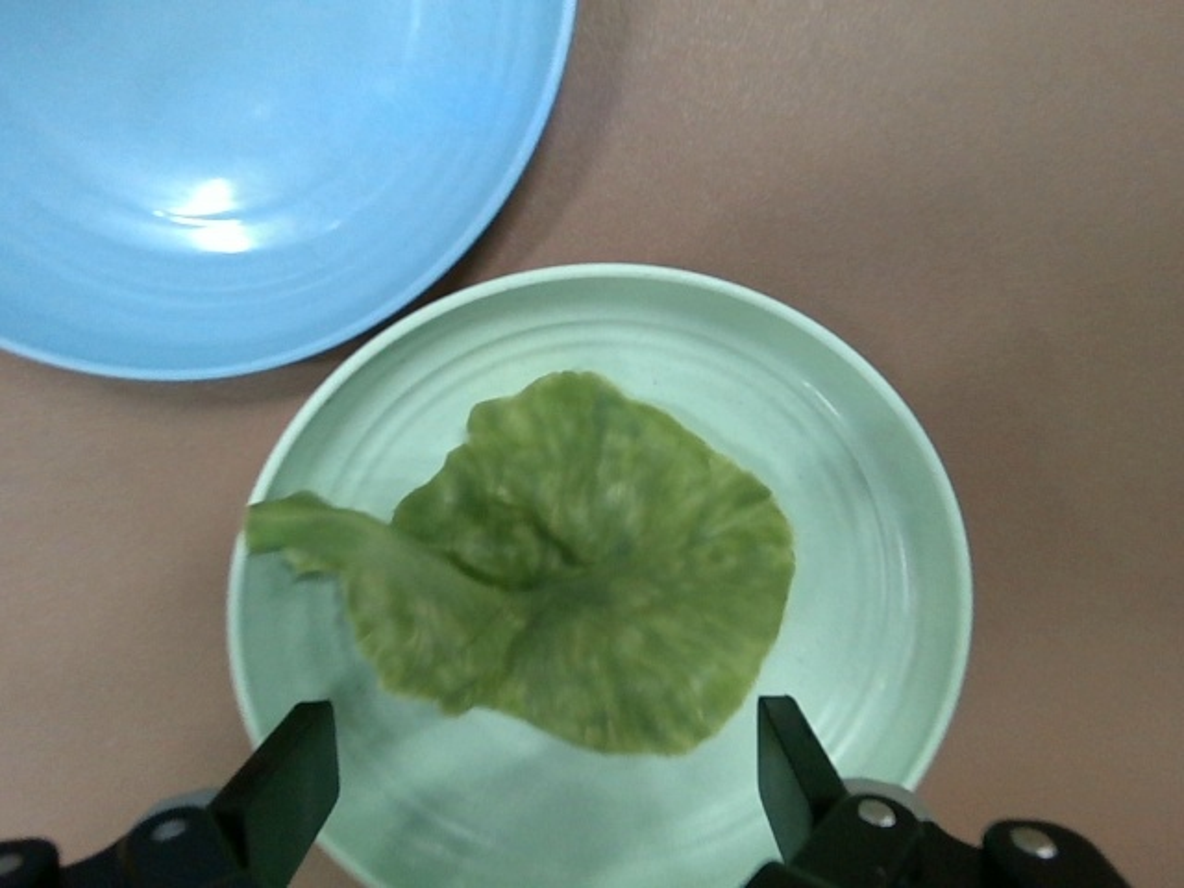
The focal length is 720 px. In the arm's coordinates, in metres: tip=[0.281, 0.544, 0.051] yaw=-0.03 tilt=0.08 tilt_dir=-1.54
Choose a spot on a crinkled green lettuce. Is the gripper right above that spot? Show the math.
Crinkled green lettuce: pixel (585, 574)
Spot straight below the gripper: (556, 628)
Gap right in the picture ~ 0.009 m
Gap up in the picture ~ 0.016 m
Picture right, in the arm's axes = (cos(yaw), sin(yaw)) = (cos(-0.03), sin(-0.03)) = (1.000, -0.030)
Picture up, in the arm's axes = (-sin(yaw), cos(yaw)) = (0.030, 1.000)
Move = gap right * picture right + gap up * picture up = 0.009 * (1.000, -0.030) + 0.016 * (0.030, 1.000) = (0.009, 0.016) m
Target = tip + move = (0.281, 0.544) + (0.009, 0.016) = (0.290, 0.560) m
Distance to move = sqrt(0.009**2 + 0.016**2) = 0.018 m
Lined up (within 0.02 m)? 0.018 < 0.02, so yes
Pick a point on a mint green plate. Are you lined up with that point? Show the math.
Mint green plate: pixel (470, 800)
Spot straight below the gripper: (556, 628)
Gap right in the picture ~ -0.028 m
Gap up in the picture ~ -0.057 m
Picture right, in the arm's axes = (cos(yaw), sin(yaw)) = (cos(-0.03), sin(-0.03)) = (1.000, -0.030)
Picture up, in the arm's axes = (-sin(yaw), cos(yaw)) = (0.030, 1.000)
Move = gap right * picture right + gap up * picture up = -0.028 * (1.000, -0.030) + (-0.057) * (0.030, 1.000) = (-0.030, -0.056) m
Target = tip + move = (0.281, 0.544) + (-0.030, -0.056) = (0.251, 0.488) m
Distance to move = sqrt((-0.030)**2 + (-0.056)**2) = 0.064 m
Lined up (within 0.02 m)? 0.064 >= 0.02, so no
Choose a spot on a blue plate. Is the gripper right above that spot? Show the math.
Blue plate: pixel (241, 180)
Spot straight below the gripper: (556, 628)
Gap right in the picture ~ -0.080 m
Gap up in the picture ~ 0.124 m
Picture right, in the arm's axes = (cos(yaw), sin(yaw)) = (cos(-0.03), sin(-0.03)) = (1.000, -0.030)
Picture up, in the arm's axes = (-sin(yaw), cos(yaw)) = (0.030, 1.000)
Move = gap right * picture right + gap up * picture up = -0.080 * (1.000, -0.030) + 0.124 * (0.030, 1.000) = (-0.076, 0.126) m
Target = tip + move = (0.281, 0.544) + (-0.076, 0.126) = (0.205, 0.670) m
Distance to move = sqrt((-0.076)**2 + 0.126**2) = 0.147 m
Lined up (within 0.02 m)? 0.147 >= 0.02, so no
